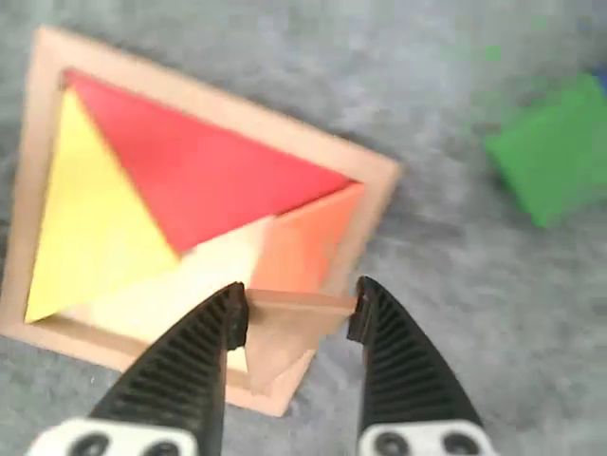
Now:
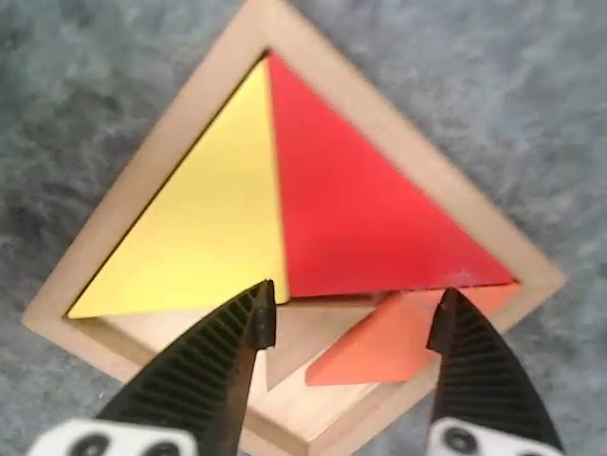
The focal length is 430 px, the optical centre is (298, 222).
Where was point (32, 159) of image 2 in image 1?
out of view
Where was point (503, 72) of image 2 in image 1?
[267, 17]
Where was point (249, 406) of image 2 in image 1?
hidden
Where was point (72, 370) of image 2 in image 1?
[64, 367]
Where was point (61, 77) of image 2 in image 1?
out of view
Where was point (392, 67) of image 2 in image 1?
[181, 47]
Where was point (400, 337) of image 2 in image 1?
[288, 262]
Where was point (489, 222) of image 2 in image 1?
[309, 142]
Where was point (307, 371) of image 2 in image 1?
hidden
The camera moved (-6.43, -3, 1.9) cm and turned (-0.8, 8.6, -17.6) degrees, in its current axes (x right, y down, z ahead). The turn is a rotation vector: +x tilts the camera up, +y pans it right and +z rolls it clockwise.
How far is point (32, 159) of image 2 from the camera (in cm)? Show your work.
In image 1: out of view, so can't triangulate
Depth by eye: about 12.6 cm
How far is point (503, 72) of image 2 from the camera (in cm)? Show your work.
In image 1: (267, 17)
Lens distortion: small
With the camera's turn undone = (267, 17) rotated by (0.8, -8.6, 17.6) degrees = (268, -2)
Shift in x = 268 - 503 = -235 px
Pixels from centre = 268 - 298 = -30 px
Depth = (focal length * move right - pixels from centre * move ahead) / shift = (430 * (-6.43) - (-30) * 1.9) / (-235) = (-2764.9 - (-57)) / (-235) = -2707.9 / (-235) = 11.5 cm
